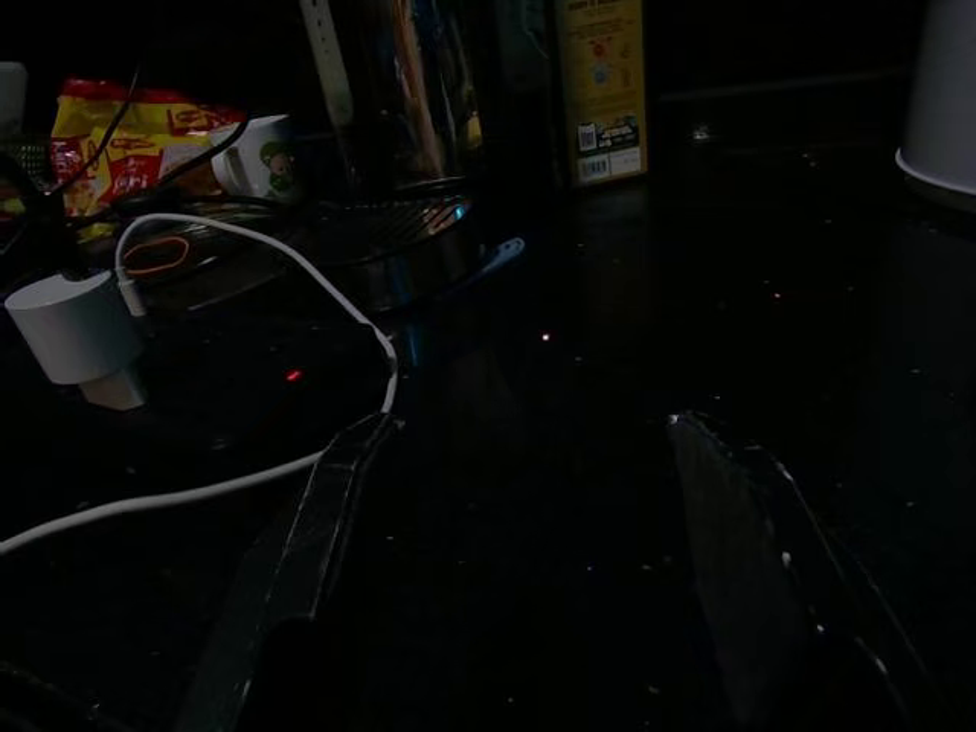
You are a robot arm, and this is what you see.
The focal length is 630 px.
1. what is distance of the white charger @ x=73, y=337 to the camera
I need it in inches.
9.0in
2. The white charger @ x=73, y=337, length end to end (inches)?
2.2in
